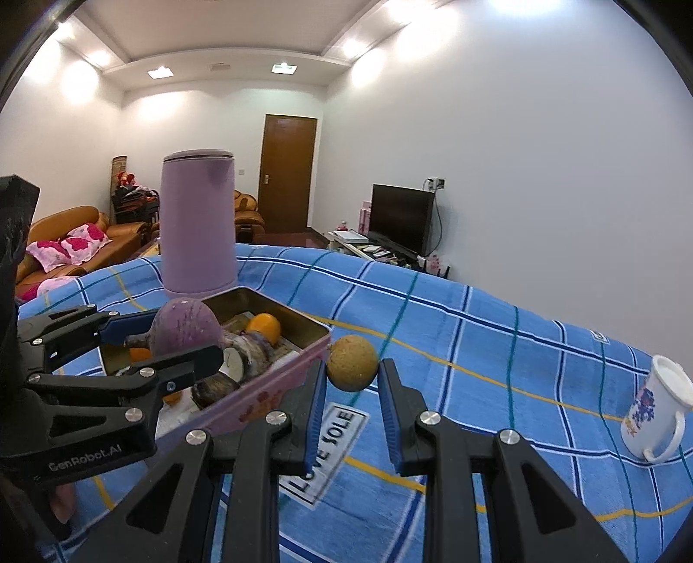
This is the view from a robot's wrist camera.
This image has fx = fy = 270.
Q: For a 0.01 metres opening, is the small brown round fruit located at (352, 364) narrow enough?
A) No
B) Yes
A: A
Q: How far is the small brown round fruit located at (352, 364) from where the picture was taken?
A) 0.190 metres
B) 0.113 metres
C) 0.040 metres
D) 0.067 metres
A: B
